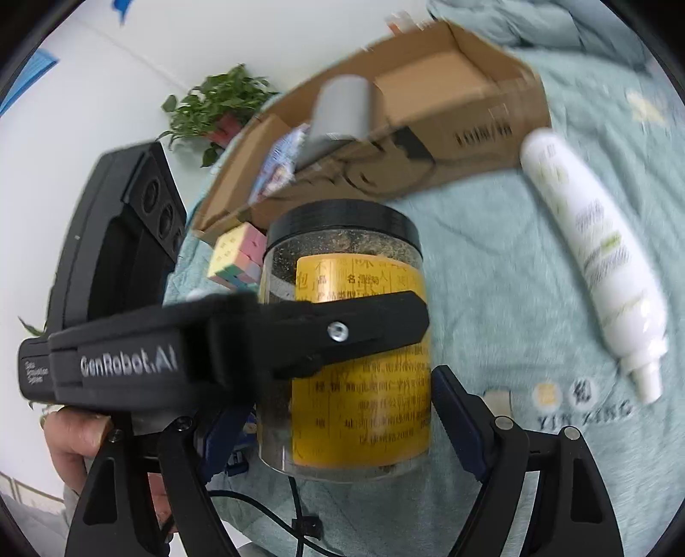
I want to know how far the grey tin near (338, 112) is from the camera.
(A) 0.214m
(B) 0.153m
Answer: A
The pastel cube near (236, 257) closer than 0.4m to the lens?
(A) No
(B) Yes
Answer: B
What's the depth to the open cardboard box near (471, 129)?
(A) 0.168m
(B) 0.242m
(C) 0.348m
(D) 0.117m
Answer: A
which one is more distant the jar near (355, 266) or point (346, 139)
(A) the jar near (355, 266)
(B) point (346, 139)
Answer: B
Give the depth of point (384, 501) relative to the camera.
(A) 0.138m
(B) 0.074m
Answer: A
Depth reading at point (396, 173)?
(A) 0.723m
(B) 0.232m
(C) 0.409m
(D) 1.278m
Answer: B
